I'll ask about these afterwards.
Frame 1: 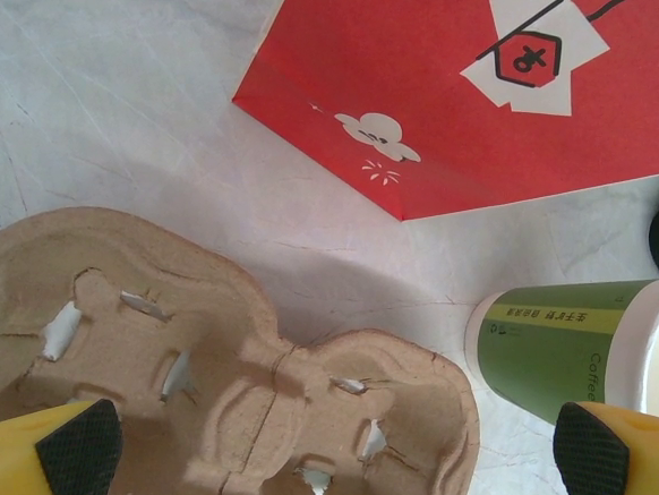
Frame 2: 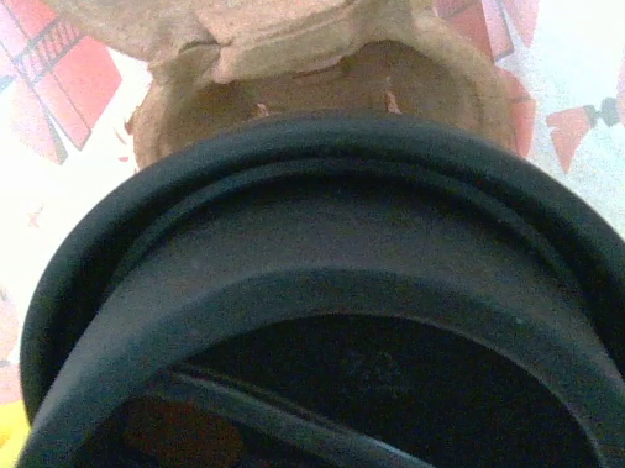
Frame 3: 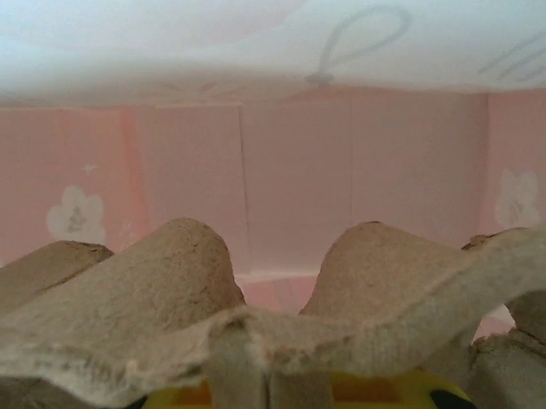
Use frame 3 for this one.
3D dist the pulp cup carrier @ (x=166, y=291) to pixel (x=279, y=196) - 17 cm
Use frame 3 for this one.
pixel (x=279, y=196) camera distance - 24 cm
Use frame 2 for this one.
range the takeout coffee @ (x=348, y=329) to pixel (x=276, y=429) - 2 cm
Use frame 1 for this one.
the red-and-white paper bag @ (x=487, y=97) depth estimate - 13 cm
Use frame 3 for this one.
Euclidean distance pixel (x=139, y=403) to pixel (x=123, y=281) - 2 cm
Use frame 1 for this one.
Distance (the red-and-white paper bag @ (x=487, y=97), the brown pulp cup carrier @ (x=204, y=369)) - 14 cm
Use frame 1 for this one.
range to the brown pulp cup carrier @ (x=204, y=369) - 18 cm
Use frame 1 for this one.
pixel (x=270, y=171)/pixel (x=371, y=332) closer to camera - Pixel (x=371, y=332)
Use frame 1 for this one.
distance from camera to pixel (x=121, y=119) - 19 cm
